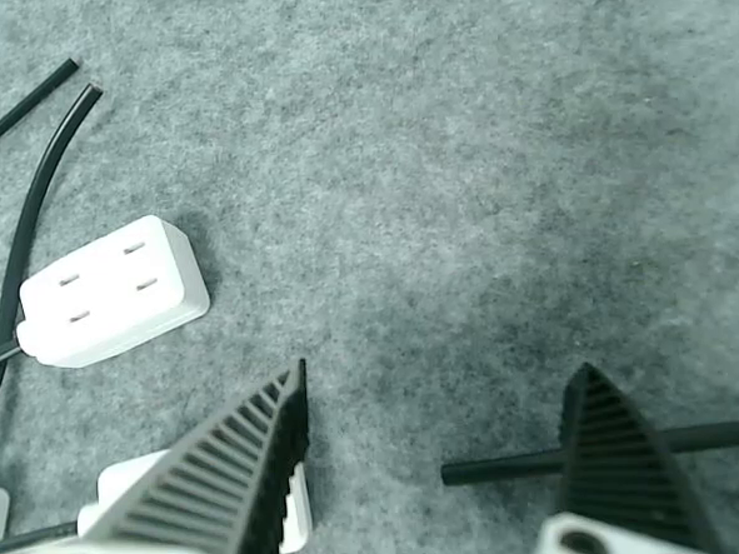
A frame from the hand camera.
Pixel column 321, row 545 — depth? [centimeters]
15.0 centimeters
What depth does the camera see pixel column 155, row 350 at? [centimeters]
17.5 centimeters
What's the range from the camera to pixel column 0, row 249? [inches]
7.7 inches
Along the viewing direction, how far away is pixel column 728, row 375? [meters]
0.140 meters
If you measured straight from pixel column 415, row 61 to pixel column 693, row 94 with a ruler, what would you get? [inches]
3.2 inches
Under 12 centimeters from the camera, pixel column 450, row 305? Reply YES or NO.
NO
